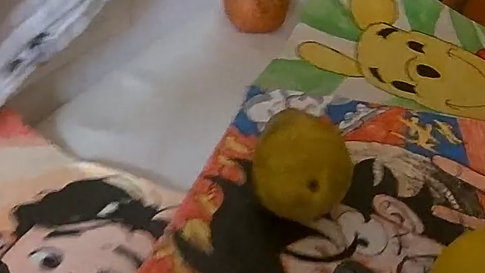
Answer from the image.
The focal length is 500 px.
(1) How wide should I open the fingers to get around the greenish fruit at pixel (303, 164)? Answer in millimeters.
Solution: 53mm
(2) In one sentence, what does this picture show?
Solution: Several rounded fruits rest on and around colourful cartoon-style drawings laid over a pale surface.
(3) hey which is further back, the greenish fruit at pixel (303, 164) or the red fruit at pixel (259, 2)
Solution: The red fruit
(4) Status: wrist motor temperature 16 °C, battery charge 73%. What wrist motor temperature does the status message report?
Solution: The wrist motor temperature is reported as 16 °C.
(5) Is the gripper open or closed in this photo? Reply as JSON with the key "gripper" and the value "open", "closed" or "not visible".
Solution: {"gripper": "not visible"}
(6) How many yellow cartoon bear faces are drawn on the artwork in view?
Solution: There is one yellow cartoon bear face.
